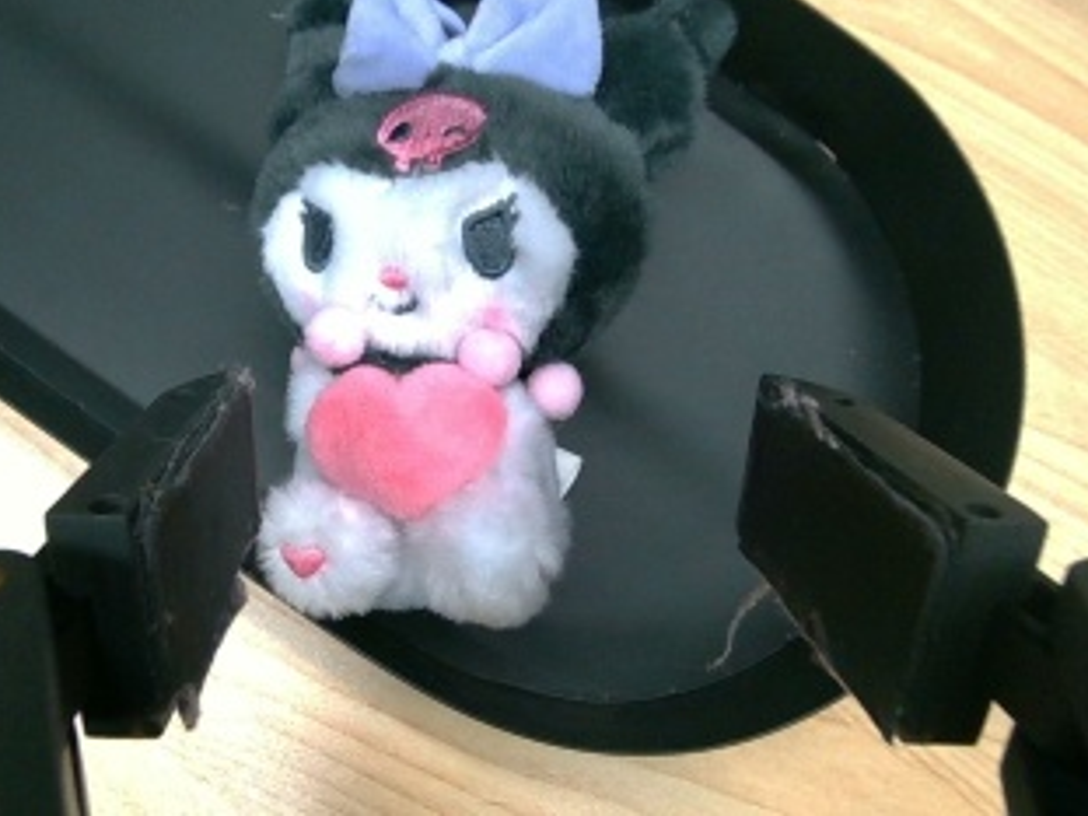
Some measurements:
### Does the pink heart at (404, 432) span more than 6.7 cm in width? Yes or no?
no

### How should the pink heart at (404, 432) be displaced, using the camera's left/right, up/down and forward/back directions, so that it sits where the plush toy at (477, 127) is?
right by 1.2 cm / up by 5.0 cm / forward by 0.8 cm

